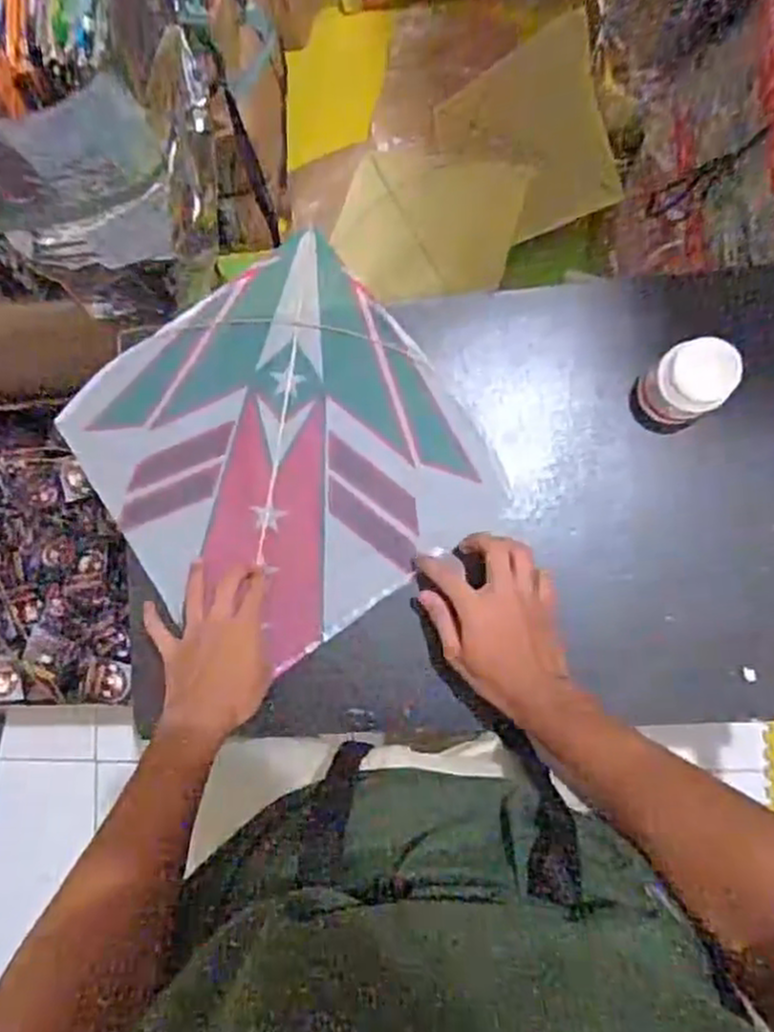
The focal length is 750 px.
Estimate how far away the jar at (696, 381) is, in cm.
64.1
